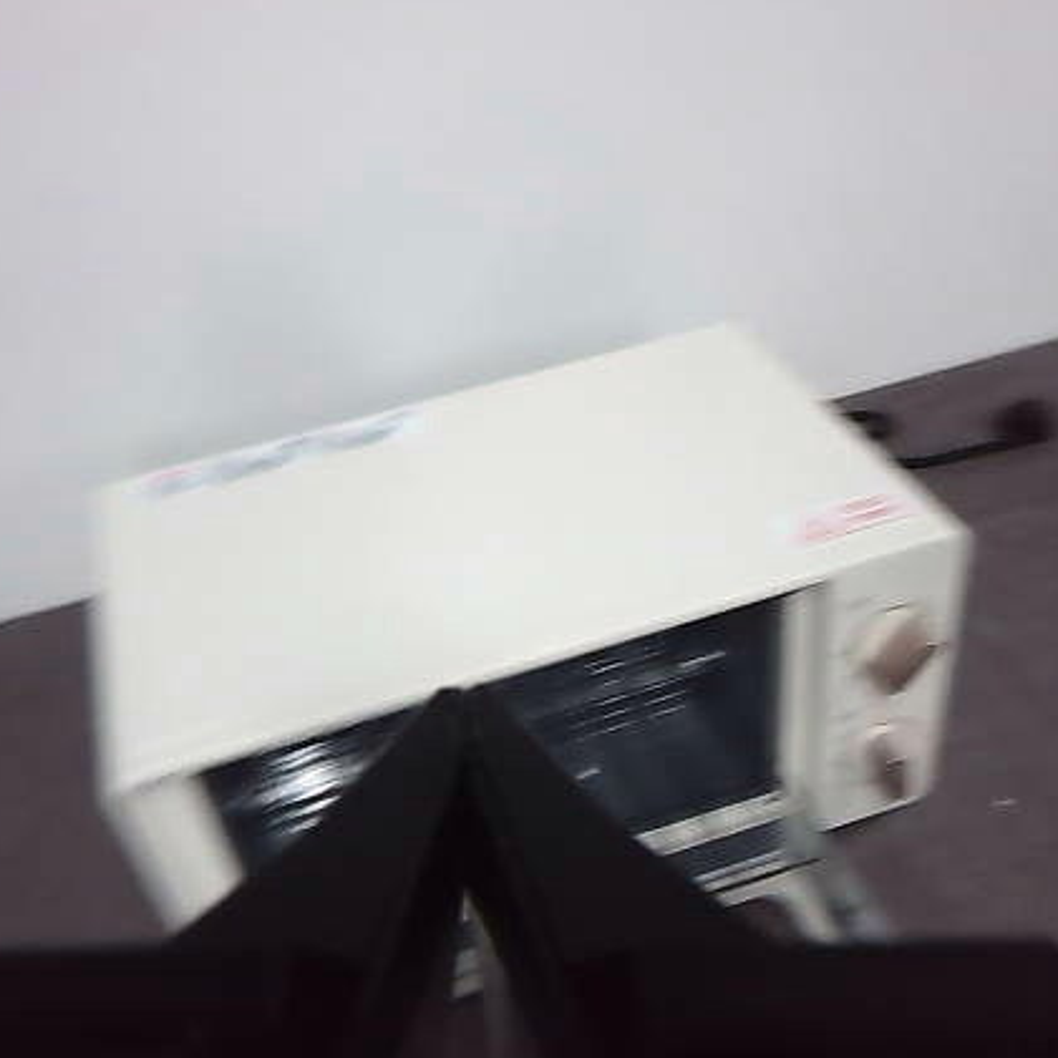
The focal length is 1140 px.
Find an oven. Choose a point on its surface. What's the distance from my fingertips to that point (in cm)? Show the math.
Where the fingertips would meet: pixel (471, 770), depth ≈ 12.3 cm
Oven: pixel (520, 532), depth ≈ 51.7 cm
Ahead = object depth - fingertip depth = 51.7 - 12.3 = 39.4 cm
Right of the fingertips ≈ 2.5 cm
Down from the fingertips ≈ -1.3 cm
Distance = √(ahead² + right² + down²) = √(39.4² + 2.5² + (-1.3)²) = 39.5 cm
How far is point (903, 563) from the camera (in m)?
0.48
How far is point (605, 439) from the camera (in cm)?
56.8
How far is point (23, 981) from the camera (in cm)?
5.6
